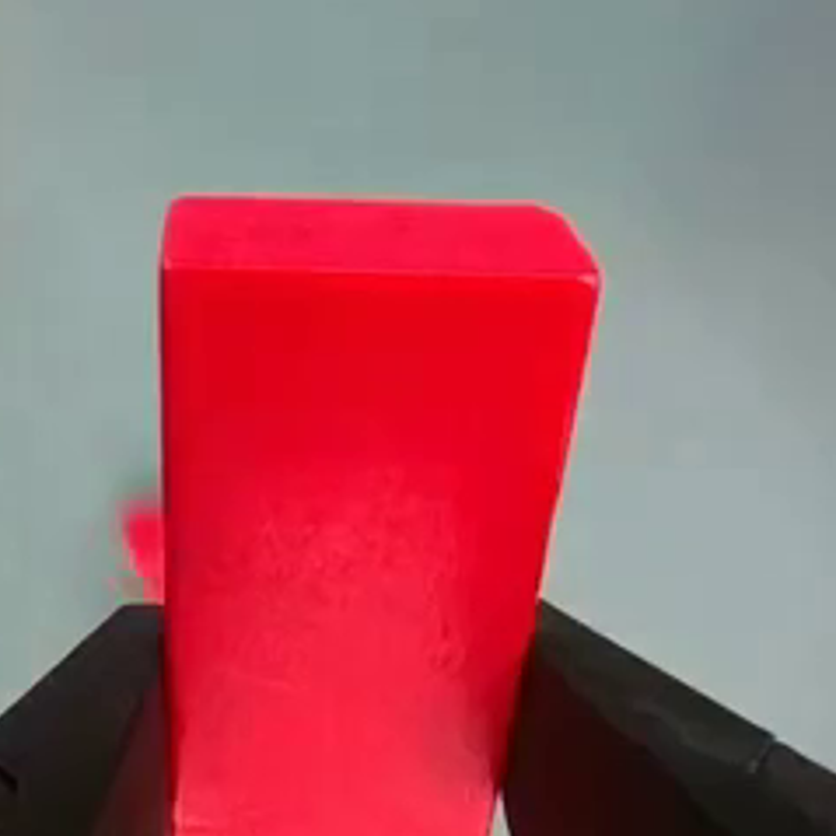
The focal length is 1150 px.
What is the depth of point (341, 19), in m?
0.21
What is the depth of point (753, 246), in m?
0.22
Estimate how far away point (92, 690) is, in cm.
8.5
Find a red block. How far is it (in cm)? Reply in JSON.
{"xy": [376, 323], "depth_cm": 7.9}
